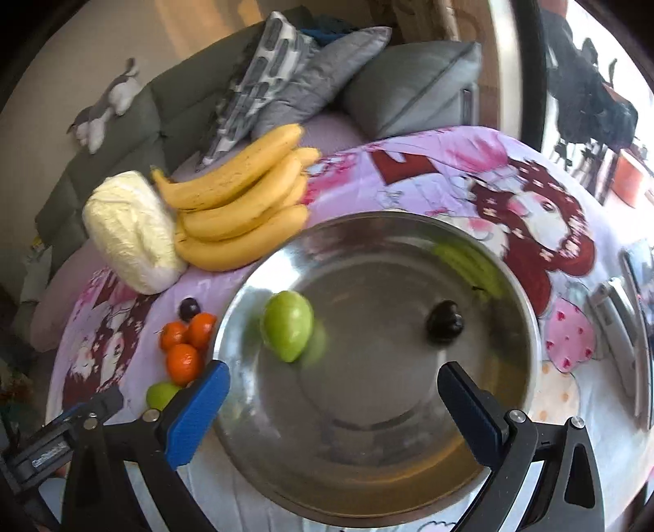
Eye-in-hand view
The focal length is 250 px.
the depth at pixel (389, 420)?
14.9cm.
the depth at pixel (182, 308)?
24.0cm.
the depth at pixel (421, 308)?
18.9cm.
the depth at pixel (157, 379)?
21.3cm.
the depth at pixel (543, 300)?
15.3cm.
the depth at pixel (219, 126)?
44.6cm.
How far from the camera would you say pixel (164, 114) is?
73.7cm.
